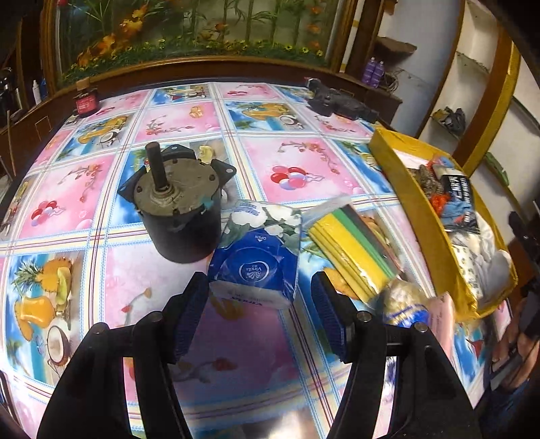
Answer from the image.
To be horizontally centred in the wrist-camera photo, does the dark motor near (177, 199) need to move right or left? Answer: Right
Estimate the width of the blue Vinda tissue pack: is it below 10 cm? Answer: Yes
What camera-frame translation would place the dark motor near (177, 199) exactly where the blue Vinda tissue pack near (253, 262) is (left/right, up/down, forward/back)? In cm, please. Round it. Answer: 4 cm to the right, 4 cm down, 1 cm forward
